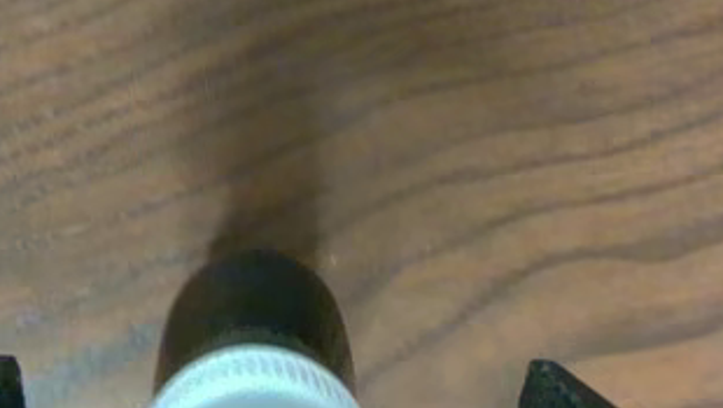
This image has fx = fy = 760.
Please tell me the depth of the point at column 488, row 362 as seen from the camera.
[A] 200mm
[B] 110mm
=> [A] 200mm
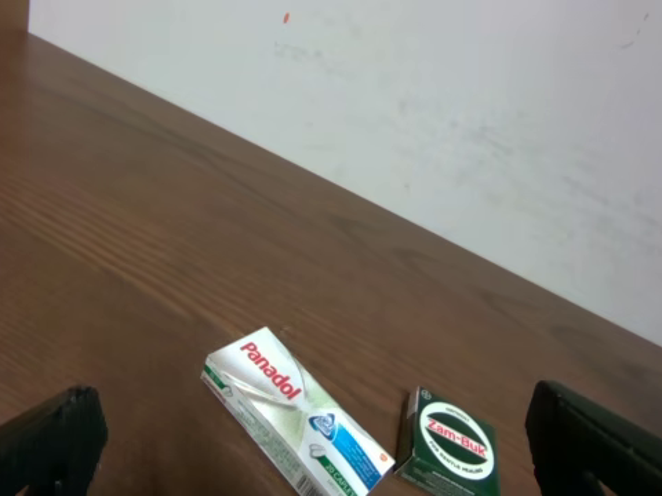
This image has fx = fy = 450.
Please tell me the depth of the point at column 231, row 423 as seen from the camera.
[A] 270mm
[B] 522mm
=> [A] 270mm
